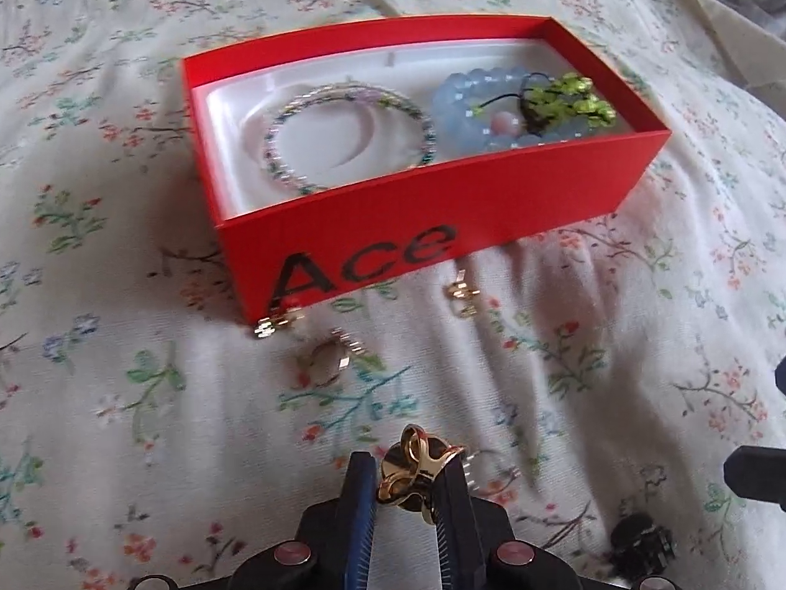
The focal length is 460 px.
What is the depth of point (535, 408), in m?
0.160
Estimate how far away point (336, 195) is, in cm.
11.7
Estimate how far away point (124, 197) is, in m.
0.164
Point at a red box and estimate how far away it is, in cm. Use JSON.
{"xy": [303, 250], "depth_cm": 13.2}
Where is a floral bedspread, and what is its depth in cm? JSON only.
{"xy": [103, 427], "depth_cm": 12.5}
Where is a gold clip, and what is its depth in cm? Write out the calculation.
Position in the image: (410, 466)
Edges: (401, 507), (432, 436)
Span in pixels = √((432 − 401)² + (507 − 436)²) = 77 px
Real span ≈ 2.1 cm
Depth = focal length × real span ÷ span in pixels = 460 × 2.1 ÷ 77 = 12.5 cm
